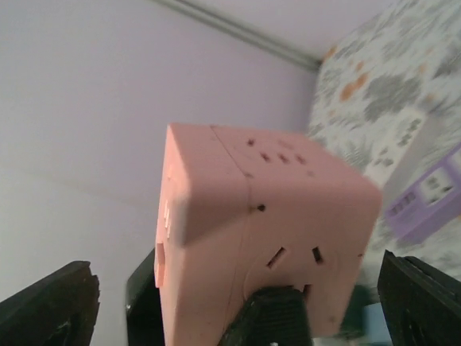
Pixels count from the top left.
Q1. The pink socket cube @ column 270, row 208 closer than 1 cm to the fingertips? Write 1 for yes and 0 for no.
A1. 0

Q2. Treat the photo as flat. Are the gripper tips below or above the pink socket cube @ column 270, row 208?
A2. below

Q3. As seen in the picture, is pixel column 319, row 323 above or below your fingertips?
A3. below

